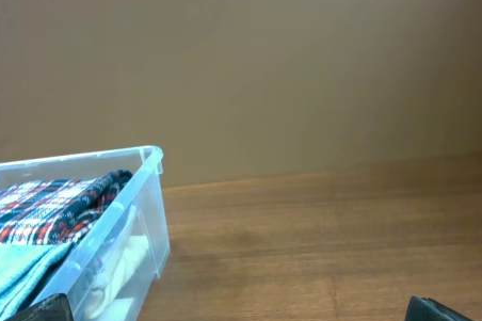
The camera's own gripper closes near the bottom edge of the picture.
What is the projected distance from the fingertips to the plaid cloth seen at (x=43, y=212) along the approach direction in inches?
8
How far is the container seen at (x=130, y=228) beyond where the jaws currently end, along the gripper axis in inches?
8
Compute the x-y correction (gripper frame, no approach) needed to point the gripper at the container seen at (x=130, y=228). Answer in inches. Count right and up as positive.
-4, -4
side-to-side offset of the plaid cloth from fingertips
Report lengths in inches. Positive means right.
-8
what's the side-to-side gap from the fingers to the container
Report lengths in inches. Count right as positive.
-4
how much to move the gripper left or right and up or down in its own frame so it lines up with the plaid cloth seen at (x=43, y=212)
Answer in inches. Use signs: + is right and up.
-8, -3
